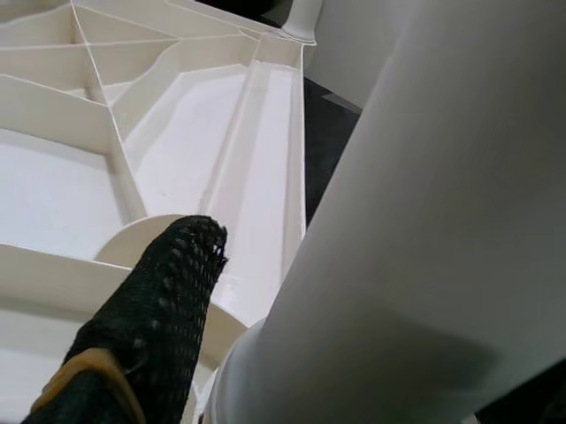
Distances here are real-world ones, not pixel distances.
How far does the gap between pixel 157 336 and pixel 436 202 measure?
4.8 centimetres

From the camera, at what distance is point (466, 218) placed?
0.046m

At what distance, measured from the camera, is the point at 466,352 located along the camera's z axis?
0.173 feet

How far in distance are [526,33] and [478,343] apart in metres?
0.041

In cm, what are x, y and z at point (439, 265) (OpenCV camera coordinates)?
(2.2, 0.8, 4.8)

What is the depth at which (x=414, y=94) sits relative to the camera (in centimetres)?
4.8

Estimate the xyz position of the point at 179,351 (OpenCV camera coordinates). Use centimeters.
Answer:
(-1.8, 2.6, 6.5)

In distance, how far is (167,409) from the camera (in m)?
0.061

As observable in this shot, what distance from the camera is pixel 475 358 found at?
0.053 m

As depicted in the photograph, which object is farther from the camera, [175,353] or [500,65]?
[175,353]

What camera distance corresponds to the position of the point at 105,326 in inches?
2.29

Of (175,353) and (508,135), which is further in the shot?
(175,353)

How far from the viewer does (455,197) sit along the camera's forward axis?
46mm

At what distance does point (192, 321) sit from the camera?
71mm

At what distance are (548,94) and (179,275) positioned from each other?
0.066 meters

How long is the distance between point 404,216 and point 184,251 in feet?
0.162

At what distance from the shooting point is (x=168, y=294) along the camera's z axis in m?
0.066

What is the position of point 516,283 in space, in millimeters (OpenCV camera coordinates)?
(32, 10, 47)
